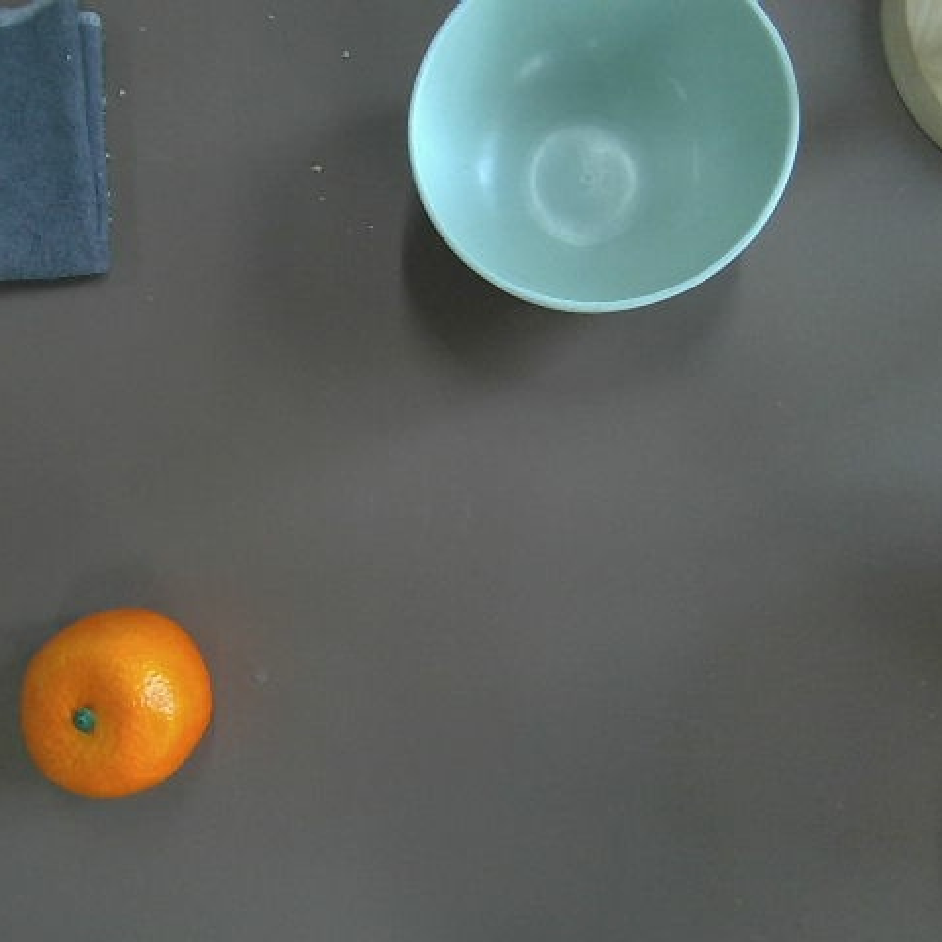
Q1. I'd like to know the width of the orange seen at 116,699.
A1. 72 millimeters.

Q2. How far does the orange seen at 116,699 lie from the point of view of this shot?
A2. 336 millimeters.

